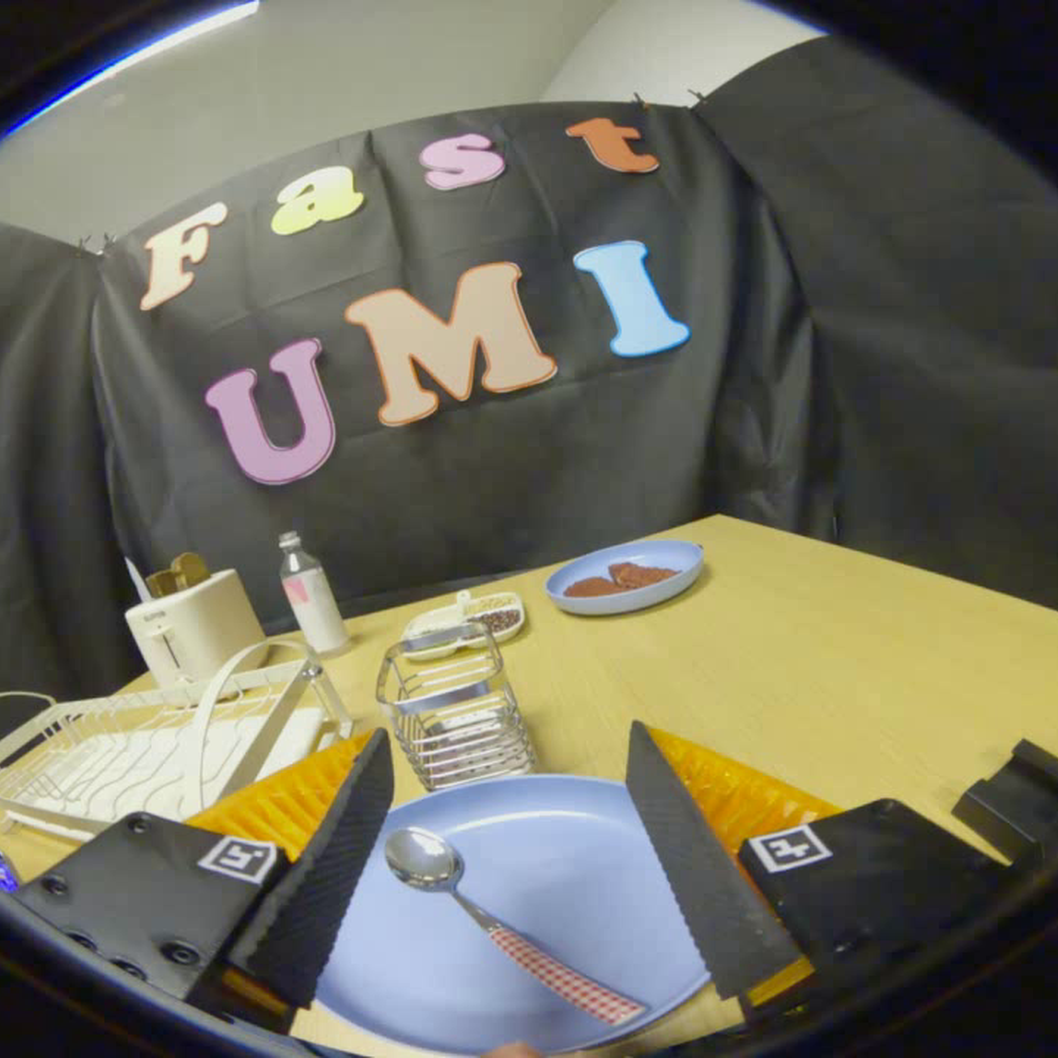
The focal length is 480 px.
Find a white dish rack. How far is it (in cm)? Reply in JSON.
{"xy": [147, 751], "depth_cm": 38.1}
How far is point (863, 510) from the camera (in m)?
0.81
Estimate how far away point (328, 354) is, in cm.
89.4
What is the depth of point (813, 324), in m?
0.78
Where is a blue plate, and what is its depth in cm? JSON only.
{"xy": [657, 553], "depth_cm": 65.4}
